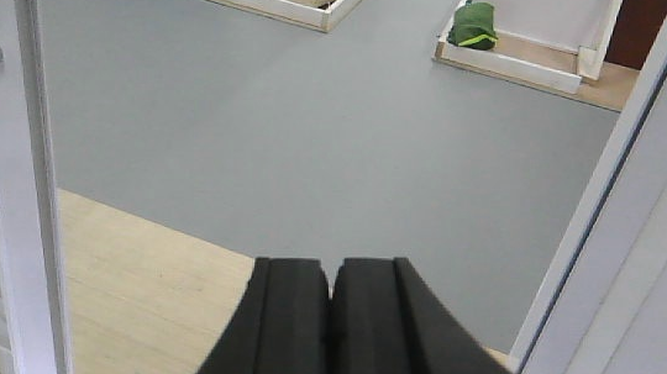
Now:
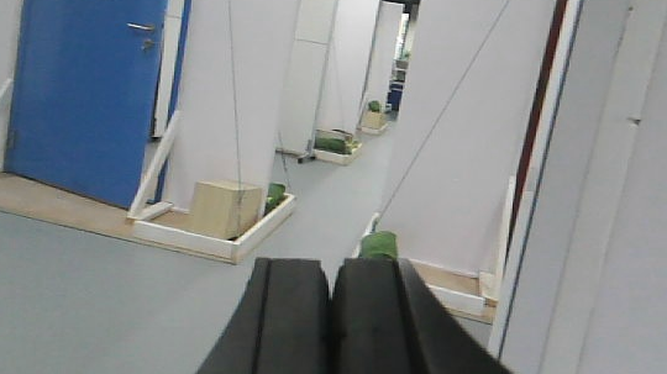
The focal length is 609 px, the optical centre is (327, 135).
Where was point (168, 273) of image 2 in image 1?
[261, 40]
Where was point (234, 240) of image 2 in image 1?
[324, 8]
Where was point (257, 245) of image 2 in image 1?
[347, 13]
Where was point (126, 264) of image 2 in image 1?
[221, 29]
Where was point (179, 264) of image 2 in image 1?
[271, 31]
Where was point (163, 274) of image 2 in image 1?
[256, 41]
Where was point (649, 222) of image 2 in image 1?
out of view
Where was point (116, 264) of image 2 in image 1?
[211, 29]
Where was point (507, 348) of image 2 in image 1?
[609, 205]
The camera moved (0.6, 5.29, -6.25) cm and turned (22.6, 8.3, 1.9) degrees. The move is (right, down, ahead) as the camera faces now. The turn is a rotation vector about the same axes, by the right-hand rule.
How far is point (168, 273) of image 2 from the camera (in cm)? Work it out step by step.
Match in image 1: (261, 40)
Lens distortion: small
With the camera's turn undone = (261, 40) rotated by (-22.6, -8.3, -1.9) degrees = (167, 289)
Parallax in y = 289 - 273 = 16 px
Pixels from centre = 289 - 135 = 154 px
Depth = (focal length * move down - pixels from centre * move ahead) / parallax = (609 * 5.29 - 154 * (-6.25)) / 16 = (3221.61 - (-962.5)) / 16 = 4184.11 / 16 = 261.5 cm
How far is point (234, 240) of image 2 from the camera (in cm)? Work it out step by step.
Match in image 1: (324, 8)
Lens distortion: small
With the camera's turn undone = (324, 8) rotated by (-22.6, -8.3, -1.9) degrees = (234, 253)
Parallax in y = 253 - 240 = 13 px
Pixels from centre = 253 - 135 = 118 px
Depth = (focal length * move down - pixels from centre * move ahead) / parallax = (609 * 5.29 - 118 * (-6.25)) / 13 = (3221.61 - (-737.5)) / 13 = 3959.11 / 13 = 304.5 cm
